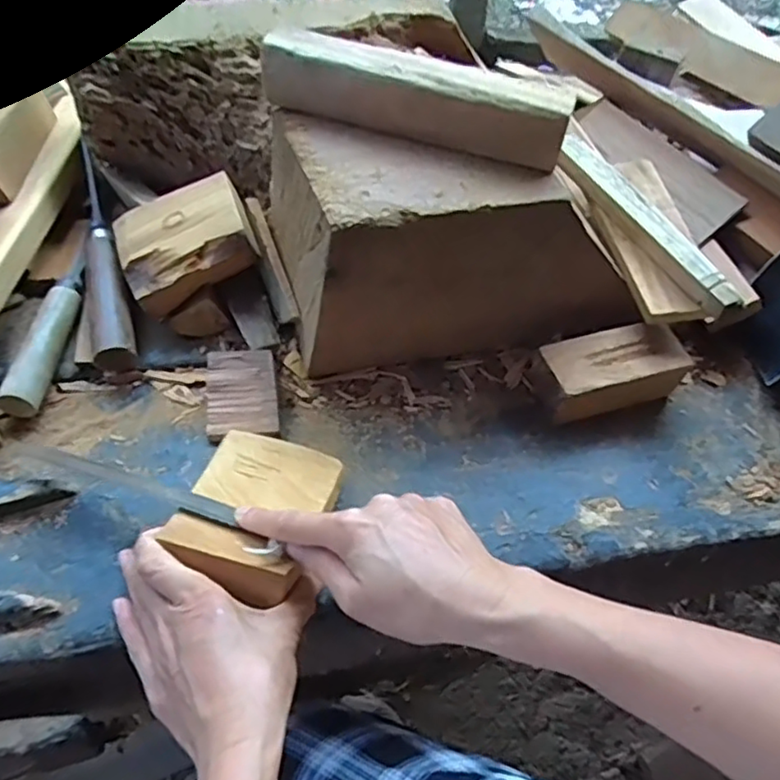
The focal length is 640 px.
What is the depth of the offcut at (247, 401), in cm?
49.6
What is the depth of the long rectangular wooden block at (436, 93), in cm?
45.3
